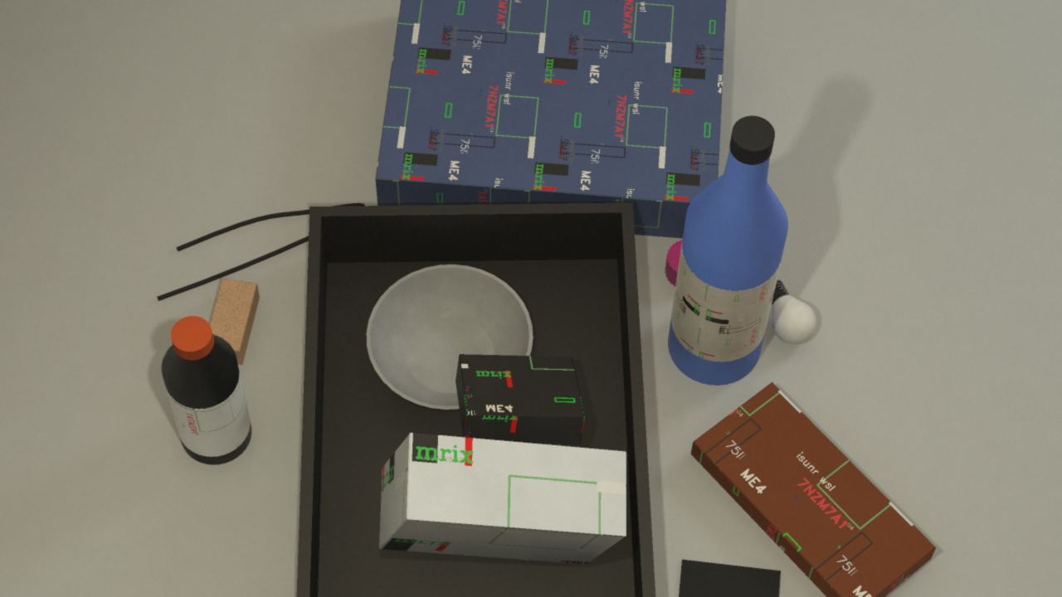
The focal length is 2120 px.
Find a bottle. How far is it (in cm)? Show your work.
Position in the image: (729, 264)
Opposite edges: (682, 242), (780, 258)
Span in pixels = sqrt((780 - 682)^2 + (258 - 242)^2) = 99 px
Actual span: about 7.3 cm
Depth = focal length * actual span / span in pixels = 2120 * 7.3 / 99 = 156.3 cm
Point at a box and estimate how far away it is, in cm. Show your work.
Position in the image: (519, 399)
Opposite edges: (458, 398), (581, 401)
Span in pixels = sqrt((581 - 458)^2 + (401 - 398)^2) = 123 px
Actual span: about 9.3 cm
Depth = focal length * actual span / span in pixels = 2120 * 9.3 / 123 = 160.3 cm
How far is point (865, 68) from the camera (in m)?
1.871
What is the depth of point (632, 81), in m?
1.789
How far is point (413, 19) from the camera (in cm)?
181.9
